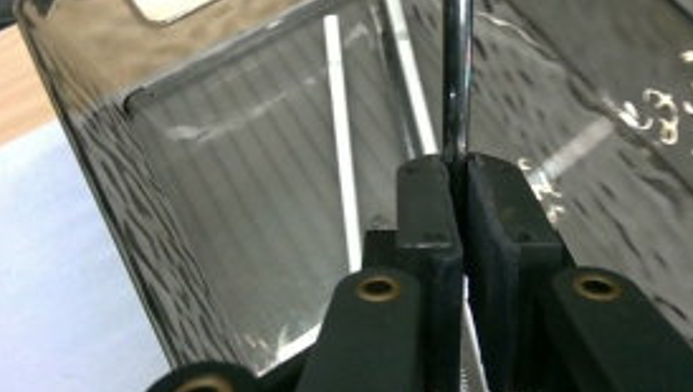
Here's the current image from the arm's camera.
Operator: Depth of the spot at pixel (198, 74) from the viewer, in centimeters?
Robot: 28
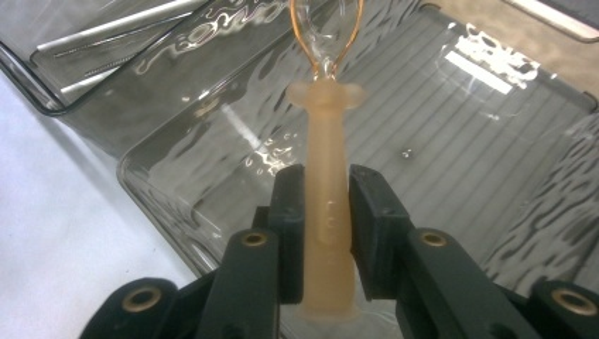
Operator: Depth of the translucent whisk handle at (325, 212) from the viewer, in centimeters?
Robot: 8
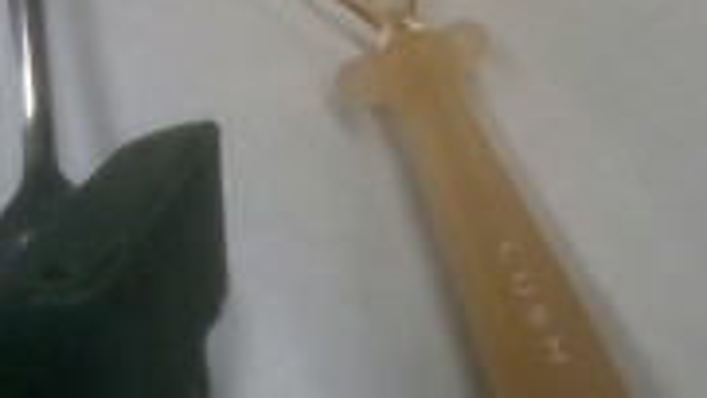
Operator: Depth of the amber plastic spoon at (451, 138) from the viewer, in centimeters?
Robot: 14
